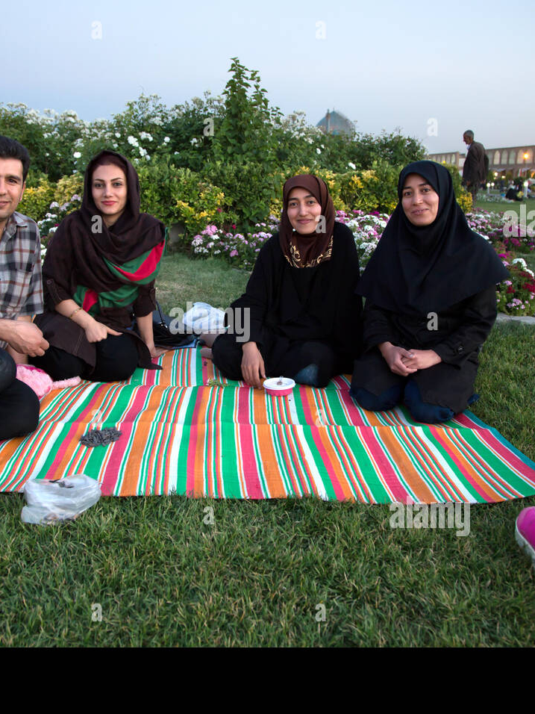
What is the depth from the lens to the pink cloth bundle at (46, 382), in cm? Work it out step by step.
Opposite edges: (16, 367), (80, 383)
Real size across the line of sight ≈ 34.3 cm
Size in pixels = √((80 - 16)² + (383 - 367)²) = 66 px
Focal length ≈ 580 px
Depth = focal length · real size / size in pixels = 580 · 34.3 / 66 = 301.4 cm
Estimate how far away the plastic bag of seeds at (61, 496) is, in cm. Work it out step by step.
Opposite edges: (25, 502), (101, 494)
Real size across the line of sight ≈ 26.7 cm
Size in pixels = √((101 - 25)² + (502 - 494)²) = 76 px
Depth = focal length · real size / size in pixels = 580 · 26.7 / 76 = 203.8 cm
